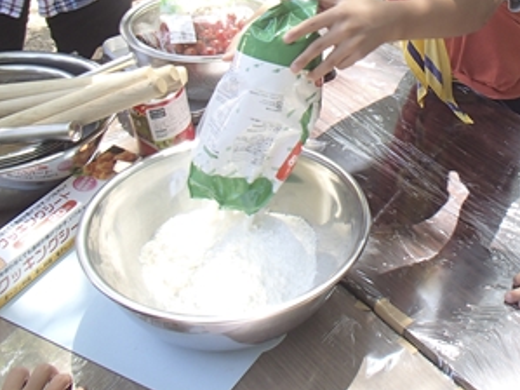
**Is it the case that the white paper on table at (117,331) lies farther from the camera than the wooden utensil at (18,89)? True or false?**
False.

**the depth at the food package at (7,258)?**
Around 1160 mm.

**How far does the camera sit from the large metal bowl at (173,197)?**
Around 1236 mm.

